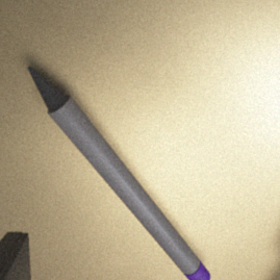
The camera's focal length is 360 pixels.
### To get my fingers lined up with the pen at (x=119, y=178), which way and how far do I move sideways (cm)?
left: 1.3cm

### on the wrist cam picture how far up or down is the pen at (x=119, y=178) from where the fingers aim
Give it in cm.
up: 0.9cm

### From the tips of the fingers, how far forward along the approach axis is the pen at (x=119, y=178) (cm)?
about 3.9cm

